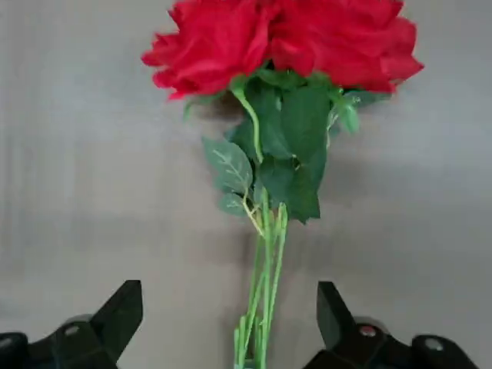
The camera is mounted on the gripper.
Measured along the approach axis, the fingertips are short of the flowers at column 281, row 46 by thirty-eight millimetres.
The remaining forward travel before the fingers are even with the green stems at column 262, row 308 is one hundred forty millimetres.
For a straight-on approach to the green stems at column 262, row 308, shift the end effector twenty-one millimetres right and ninety-one millimetres down.
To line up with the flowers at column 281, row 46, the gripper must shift right.
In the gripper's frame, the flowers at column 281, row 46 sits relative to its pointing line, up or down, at one hundred thirty-two millimetres up.
